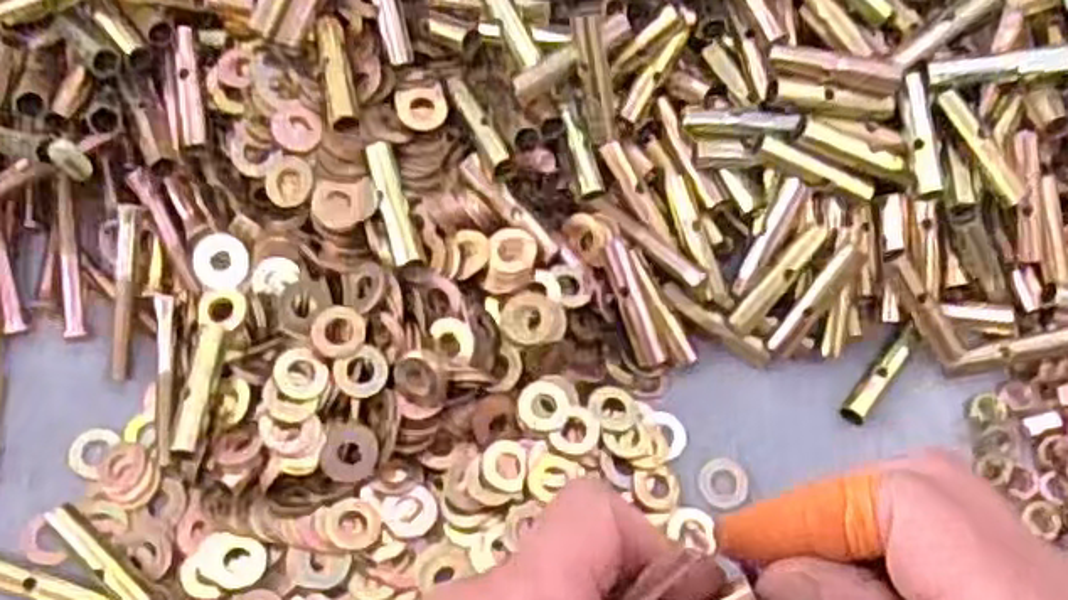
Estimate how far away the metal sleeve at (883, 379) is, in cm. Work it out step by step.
Opposite edges: (914, 327), (846, 420)
Physical span ≈ 3.9 cm
Apparent span = √((914 - 846)² + (420 - 327)²) = 115 px
Focal length ≈ 1060 px
Depth = focal length × physical span / apparent span = 1060 × 3.9 / 115 = 35.9 cm
